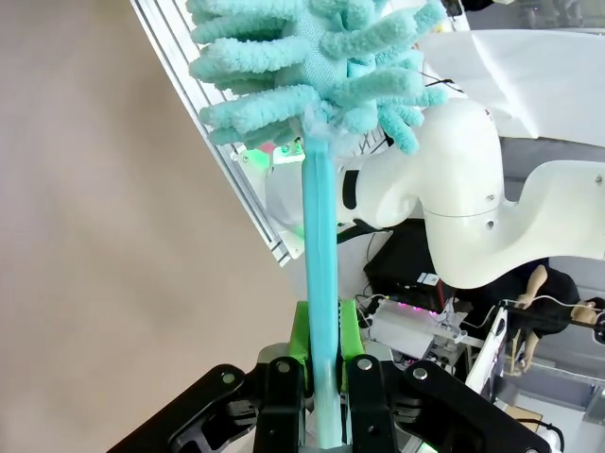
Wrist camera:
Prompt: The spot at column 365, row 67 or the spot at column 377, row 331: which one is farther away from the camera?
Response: spot at column 377, row 331

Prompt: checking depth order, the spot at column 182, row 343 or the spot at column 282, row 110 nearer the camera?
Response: spot at column 282, row 110

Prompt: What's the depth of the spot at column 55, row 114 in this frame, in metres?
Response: 0.263

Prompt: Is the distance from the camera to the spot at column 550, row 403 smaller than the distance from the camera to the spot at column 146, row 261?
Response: No.

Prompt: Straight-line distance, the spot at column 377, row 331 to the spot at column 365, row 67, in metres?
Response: 2.108

